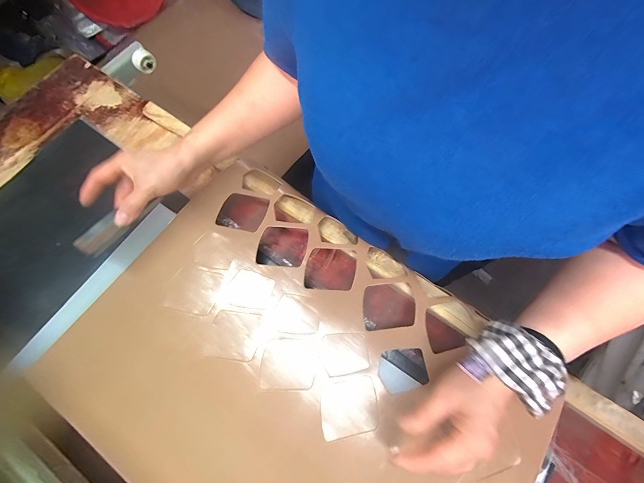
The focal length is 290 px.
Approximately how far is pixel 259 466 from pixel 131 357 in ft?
0.697

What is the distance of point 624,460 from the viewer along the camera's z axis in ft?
1.191

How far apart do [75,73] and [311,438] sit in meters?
0.773

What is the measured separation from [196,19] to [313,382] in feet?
5.040

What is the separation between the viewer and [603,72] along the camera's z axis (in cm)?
14.3

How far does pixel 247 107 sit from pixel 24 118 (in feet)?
1.604

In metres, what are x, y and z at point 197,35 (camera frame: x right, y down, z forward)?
(-0.535, -0.887, 1.249)

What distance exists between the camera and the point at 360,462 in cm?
33.2

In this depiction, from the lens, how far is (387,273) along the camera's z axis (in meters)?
0.422

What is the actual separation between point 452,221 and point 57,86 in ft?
2.446

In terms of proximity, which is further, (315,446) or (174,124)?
(174,124)

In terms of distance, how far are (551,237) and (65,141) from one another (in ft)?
2.380

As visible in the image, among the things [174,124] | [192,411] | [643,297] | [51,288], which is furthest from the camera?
[174,124]

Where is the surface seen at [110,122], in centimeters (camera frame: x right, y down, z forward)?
(-39.1, -22.0, 53.7)

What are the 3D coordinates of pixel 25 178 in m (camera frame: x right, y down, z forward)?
(-0.510, -0.109, 0.500)

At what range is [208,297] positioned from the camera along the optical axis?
1.287 ft

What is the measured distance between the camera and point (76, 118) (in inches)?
21.26

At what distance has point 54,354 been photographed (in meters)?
0.369

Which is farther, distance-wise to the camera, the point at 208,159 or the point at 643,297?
the point at 208,159

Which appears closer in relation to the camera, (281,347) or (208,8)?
(281,347)

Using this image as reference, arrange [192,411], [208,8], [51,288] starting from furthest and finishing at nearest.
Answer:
[208,8] > [51,288] > [192,411]

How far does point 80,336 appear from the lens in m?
0.380

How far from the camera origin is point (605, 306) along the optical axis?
274mm
